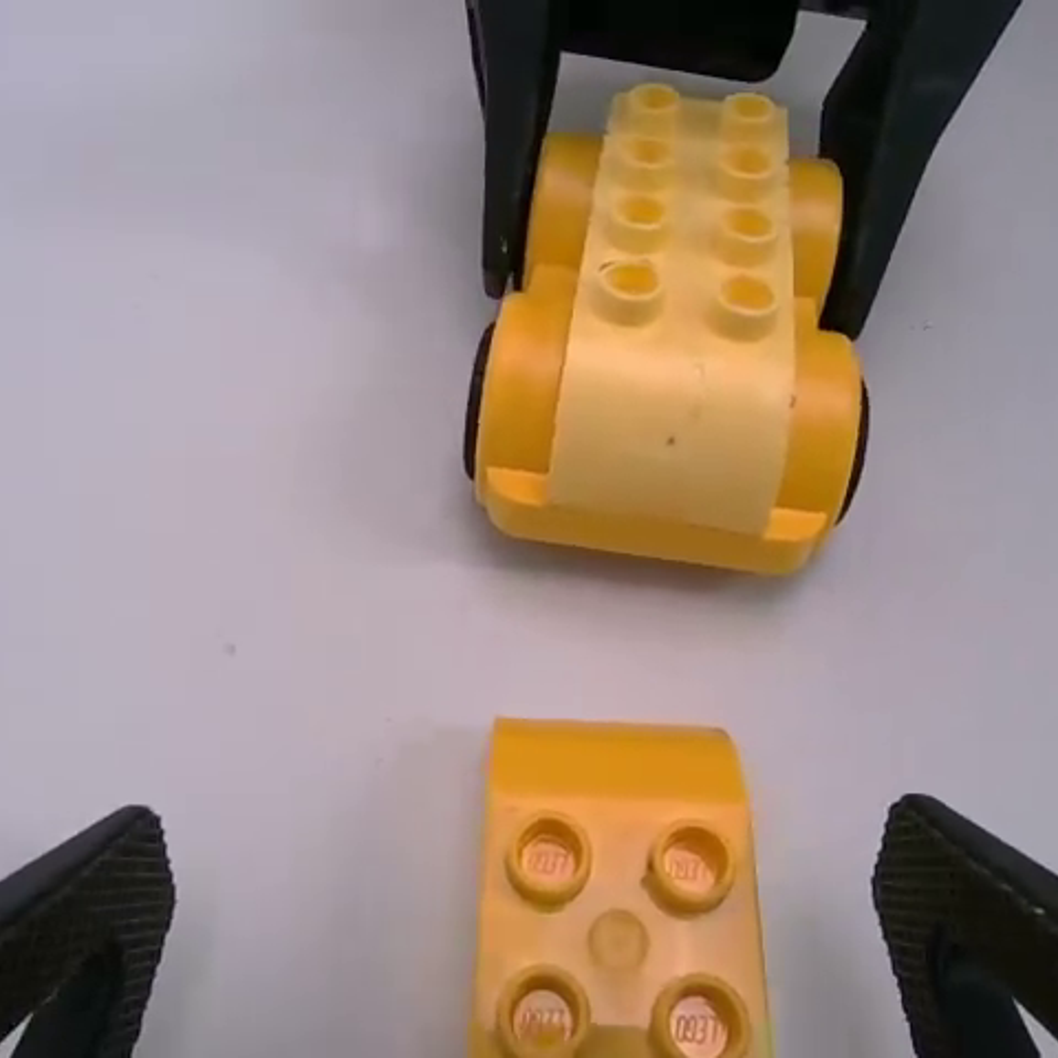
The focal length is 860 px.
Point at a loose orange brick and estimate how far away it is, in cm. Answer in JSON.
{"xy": [620, 884], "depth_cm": 9.6}
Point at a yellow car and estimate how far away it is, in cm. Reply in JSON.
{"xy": [673, 419], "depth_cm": 12.1}
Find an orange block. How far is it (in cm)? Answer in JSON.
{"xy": [620, 942], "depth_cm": 9.2}
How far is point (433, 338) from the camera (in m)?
0.178
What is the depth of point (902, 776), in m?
0.127
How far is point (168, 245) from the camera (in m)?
0.194
